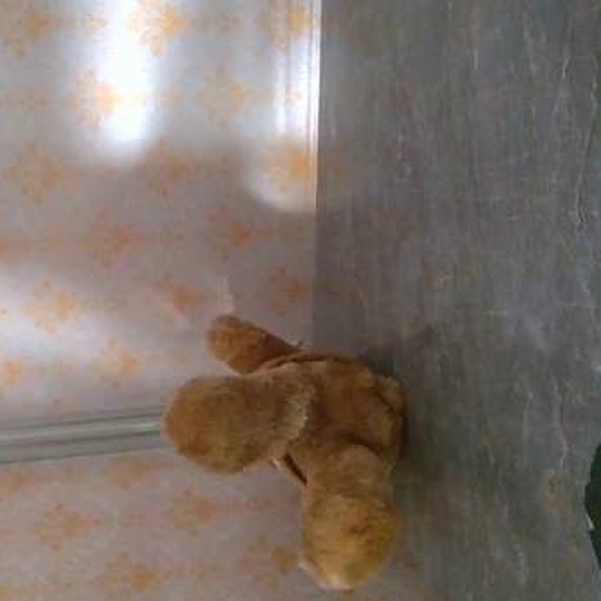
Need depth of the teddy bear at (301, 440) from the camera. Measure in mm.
Estimated at 491 mm.
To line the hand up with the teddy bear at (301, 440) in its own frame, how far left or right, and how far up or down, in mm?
You'd move 32 mm to the right and 282 mm down.
